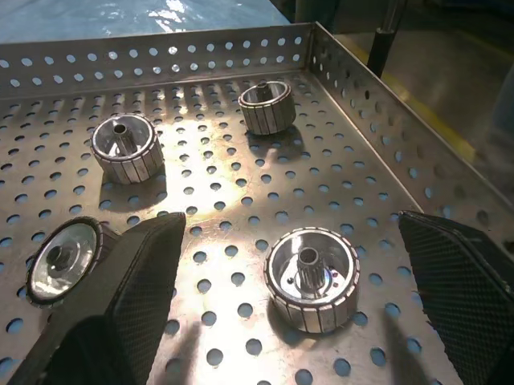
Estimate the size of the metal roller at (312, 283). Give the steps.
Real span ≈ 4.4 cm
Endpoints: (312, 227), (312, 332)
Apparent span = 332 − 227 = 105 px
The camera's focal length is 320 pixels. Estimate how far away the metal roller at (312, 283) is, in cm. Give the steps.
Depth = focal length × real span / apparent span = 320 × 4.4 / 105 = 13.4 cm
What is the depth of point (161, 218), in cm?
9.6
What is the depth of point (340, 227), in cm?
16.1
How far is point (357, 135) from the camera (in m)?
0.22
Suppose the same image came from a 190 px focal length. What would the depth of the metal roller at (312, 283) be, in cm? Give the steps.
Depth = focal length × real span / apparent span = 190 × 4.4 / 105 = 8.0 cm
